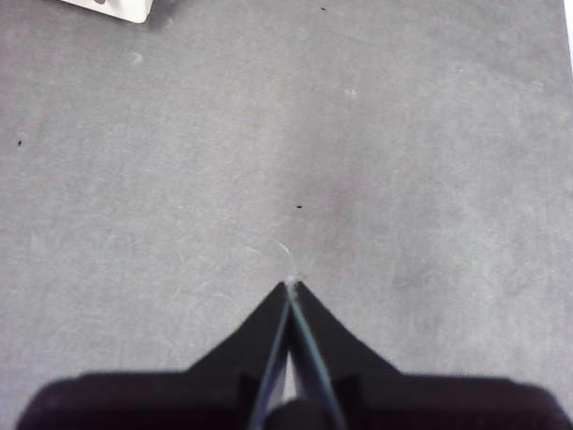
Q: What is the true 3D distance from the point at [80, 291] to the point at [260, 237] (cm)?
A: Looks like 15.6 centimeters.
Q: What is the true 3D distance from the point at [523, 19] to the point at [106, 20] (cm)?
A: Looks like 55.7 centimeters.
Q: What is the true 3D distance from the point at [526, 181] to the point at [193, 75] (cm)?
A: Looks like 41.1 centimeters.
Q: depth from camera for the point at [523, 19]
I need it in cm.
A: Somewhere near 59.8 centimeters.
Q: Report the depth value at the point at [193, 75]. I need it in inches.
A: 16.5 inches or so.
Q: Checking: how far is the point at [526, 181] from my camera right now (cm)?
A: Somewhere near 51.5 centimeters.
